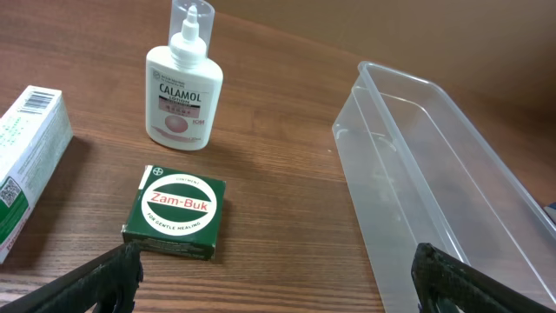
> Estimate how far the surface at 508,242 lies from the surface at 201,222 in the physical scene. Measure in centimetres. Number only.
29.1
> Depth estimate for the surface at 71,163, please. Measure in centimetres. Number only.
23.9
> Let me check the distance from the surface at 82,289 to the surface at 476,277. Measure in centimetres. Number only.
9.6
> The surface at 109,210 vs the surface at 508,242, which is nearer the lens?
surface at 109,210
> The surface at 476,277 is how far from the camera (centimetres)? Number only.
6.8
